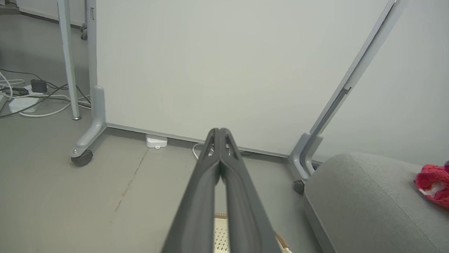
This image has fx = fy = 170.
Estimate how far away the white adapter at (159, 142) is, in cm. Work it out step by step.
Actual size ~ 9.7 cm
Edges: (146, 140), (167, 144)
Size in the image = sqrt((167 - 146)**2 + (144 - 140)**2) = 21 px
Depth = focal length * actual size / size in the image = 170 * 9.7 / 21 = 78.5 cm
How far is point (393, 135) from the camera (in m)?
0.923
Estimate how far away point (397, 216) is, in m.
0.379
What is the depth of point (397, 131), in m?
0.909
